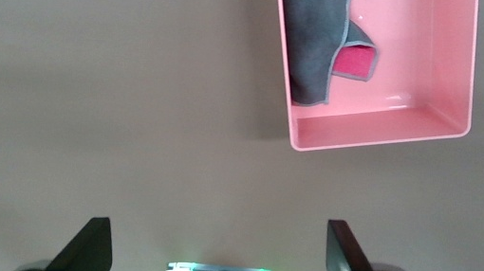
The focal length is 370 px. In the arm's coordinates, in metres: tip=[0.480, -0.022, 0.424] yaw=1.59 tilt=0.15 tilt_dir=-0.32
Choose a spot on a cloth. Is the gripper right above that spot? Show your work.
Cloth: pixel (312, 27)
Spot straight below the gripper: (250, 63)
Gap right in the image ≈ 0.091 m
Gap up in the image ≈ 0.057 m
Image right, in the arm's axes = (cos(yaw), sin(yaw)) = (cos(1.59), sin(1.59)) = (-0.019, 1.000)
Image up, in the arm's axes = (-sin(yaw), cos(yaw)) = (-1.000, -0.019)
Move = gap right · image right + gap up · image up = 0.091 · (-0.019, 1.000) + 0.057 · (-1.000, -0.019) = (-0.059, 0.090) m
New position = tip + move = (0.480, -0.022) + (-0.059, 0.090) = (0.421, 0.068) m
Length of the move = √((-0.059)² + 0.090²) = 0.108 m
Lined up (within 0.02 m)? 0.108 ≥ 0.02, so no
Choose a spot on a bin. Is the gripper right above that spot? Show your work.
Bin: pixel (473, 9)
Spot straight below the gripper: (250, 63)
Gap right in the image ≈ 0.281 m
Gap up in the image ≈ 0.083 m
Image right, in the arm's axes = (cos(yaw), sin(yaw)) = (cos(1.59), sin(1.59)) = (-0.019, 1.000)
Image up, in the arm's axes = (-sin(yaw), cos(yaw)) = (-1.000, -0.019)
Move = gap right · image right + gap up · image up = 0.281 · (-0.019, 1.000) + 0.083 · (-1.000, -0.019) = (-0.088, 0.279) m
New position = tip + move = (0.480, -0.022) + (-0.088, 0.279) = (0.392, 0.257) m
Length of the move = √((-0.088)² + 0.279²) = 0.293 m
Lined up (within 0.02 m)? 0.293 ≥ 0.02, so no
